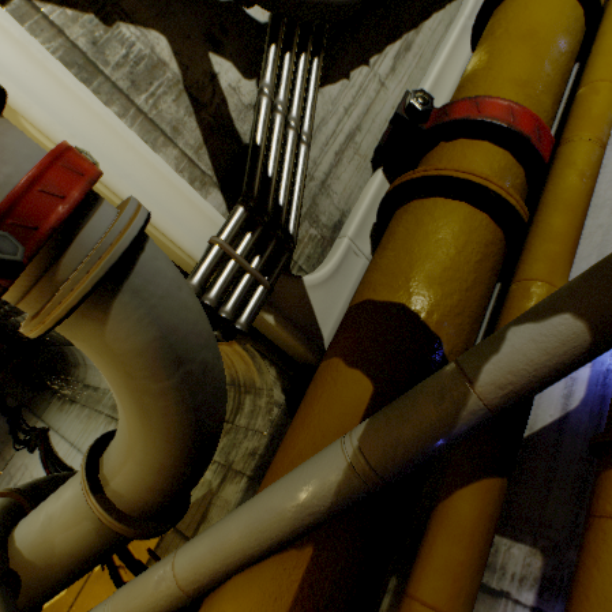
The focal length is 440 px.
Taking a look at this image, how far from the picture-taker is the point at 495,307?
2682 millimetres

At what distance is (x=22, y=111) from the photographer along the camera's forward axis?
1.84m

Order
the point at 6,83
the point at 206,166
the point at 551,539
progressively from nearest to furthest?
the point at 551,539, the point at 6,83, the point at 206,166

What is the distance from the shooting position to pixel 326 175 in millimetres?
2999

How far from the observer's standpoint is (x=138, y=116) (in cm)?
224

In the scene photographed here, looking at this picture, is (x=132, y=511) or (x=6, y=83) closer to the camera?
(x=6, y=83)

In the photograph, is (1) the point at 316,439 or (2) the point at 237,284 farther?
(2) the point at 237,284

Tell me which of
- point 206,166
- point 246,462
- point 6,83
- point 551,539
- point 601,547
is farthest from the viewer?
point 246,462

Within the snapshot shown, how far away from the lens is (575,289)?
1.37m

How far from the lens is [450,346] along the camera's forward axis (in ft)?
7.19

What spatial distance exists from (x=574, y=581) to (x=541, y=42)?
10.9 feet

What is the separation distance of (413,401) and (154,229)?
146 centimetres

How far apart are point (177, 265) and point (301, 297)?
74 cm

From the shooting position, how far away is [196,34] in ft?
8.13

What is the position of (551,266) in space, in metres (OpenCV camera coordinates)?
(1.18, -0.18, 2.11)

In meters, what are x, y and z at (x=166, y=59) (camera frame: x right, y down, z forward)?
(-0.70, -1.23, 2.36)

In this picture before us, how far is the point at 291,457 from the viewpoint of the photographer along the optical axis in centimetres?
197

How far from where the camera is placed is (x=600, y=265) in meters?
1.38

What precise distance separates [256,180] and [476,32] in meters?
2.75

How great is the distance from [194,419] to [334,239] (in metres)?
1.62

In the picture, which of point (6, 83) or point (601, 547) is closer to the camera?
point (601, 547)

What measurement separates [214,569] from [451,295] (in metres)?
1.71

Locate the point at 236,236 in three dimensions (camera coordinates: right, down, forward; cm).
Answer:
(-37, -36, 237)
